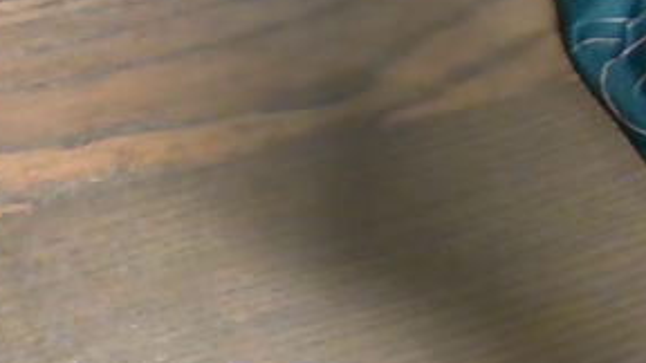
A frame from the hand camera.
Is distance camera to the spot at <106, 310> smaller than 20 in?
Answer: yep
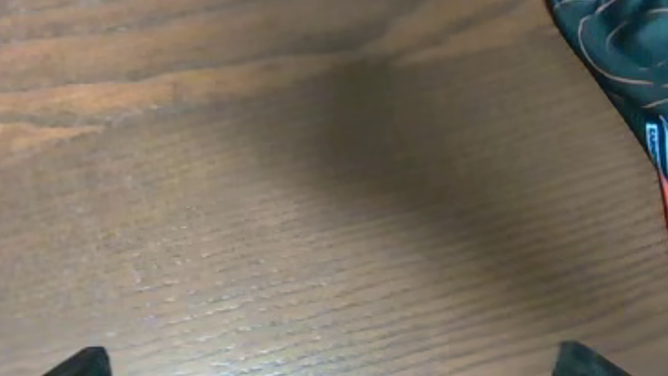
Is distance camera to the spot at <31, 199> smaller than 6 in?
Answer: nope
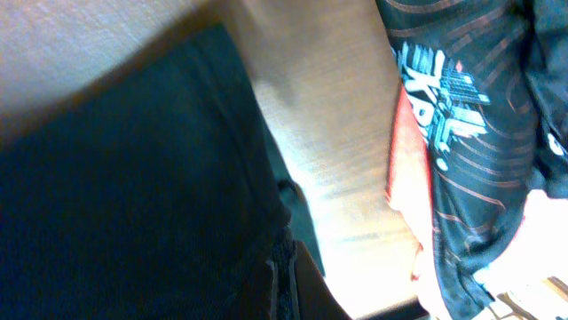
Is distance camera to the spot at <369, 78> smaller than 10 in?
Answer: yep
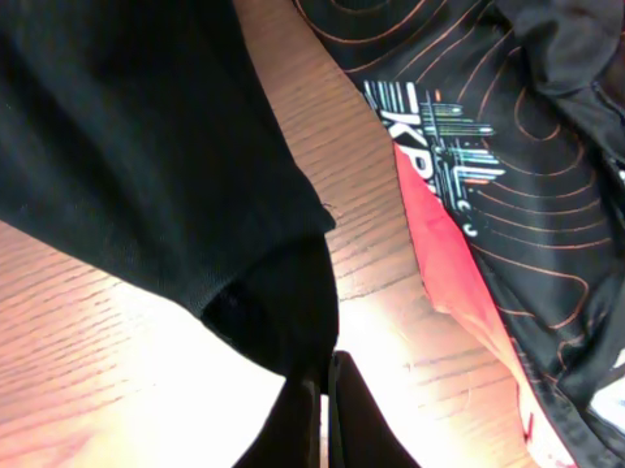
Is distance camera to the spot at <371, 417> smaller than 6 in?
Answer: yep
